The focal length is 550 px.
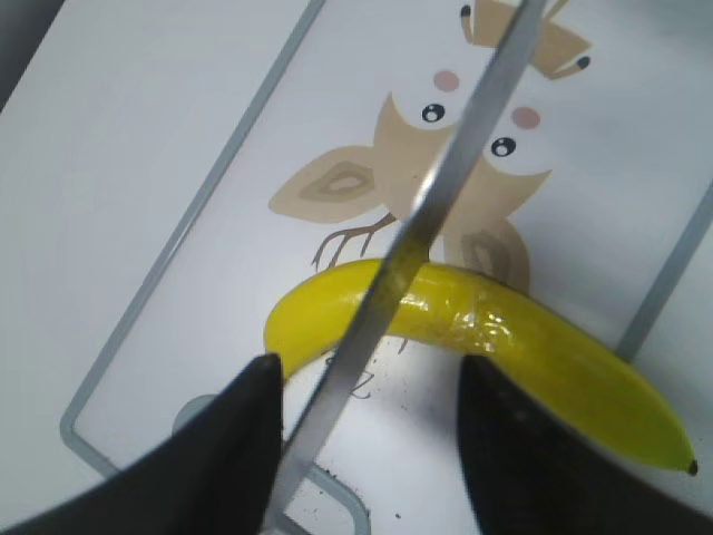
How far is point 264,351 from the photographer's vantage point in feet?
0.941

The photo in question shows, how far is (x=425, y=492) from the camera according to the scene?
0.262m

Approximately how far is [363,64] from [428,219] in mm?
93

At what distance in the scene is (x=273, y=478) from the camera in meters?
0.113

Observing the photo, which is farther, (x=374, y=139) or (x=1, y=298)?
(x=1, y=298)

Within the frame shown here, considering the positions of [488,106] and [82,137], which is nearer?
[488,106]

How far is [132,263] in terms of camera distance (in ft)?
1.025

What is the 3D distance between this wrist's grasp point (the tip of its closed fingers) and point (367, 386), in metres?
0.157

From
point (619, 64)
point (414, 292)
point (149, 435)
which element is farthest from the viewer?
point (149, 435)

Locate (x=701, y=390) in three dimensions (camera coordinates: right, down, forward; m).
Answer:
(0.154, 0.063, 0.248)

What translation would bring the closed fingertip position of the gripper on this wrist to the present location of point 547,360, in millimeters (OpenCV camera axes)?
(75, 14, 103)

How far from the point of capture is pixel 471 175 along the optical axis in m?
0.276

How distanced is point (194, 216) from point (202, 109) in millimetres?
62

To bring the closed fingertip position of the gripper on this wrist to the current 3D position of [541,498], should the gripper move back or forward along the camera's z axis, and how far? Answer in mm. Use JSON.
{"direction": "back", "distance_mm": 48}

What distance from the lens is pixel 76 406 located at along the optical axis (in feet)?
1.004

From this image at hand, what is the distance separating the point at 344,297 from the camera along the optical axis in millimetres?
250

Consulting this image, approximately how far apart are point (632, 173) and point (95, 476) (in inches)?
12.50

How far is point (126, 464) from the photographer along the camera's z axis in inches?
11.61

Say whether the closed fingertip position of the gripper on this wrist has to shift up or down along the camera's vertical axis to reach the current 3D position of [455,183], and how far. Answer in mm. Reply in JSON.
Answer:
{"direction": "up", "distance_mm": 65}

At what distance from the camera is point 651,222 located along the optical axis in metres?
0.257

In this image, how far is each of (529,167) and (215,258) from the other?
0.171 metres

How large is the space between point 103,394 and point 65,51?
20.8 cm

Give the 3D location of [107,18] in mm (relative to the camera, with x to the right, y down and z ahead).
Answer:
(-152, -140, 337)

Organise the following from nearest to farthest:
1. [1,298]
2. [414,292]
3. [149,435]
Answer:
[414,292] < [149,435] < [1,298]

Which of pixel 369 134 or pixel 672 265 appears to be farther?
pixel 369 134

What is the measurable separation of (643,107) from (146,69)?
0.271 meters

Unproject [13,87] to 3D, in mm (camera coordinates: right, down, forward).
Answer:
(-229, -108, 369)
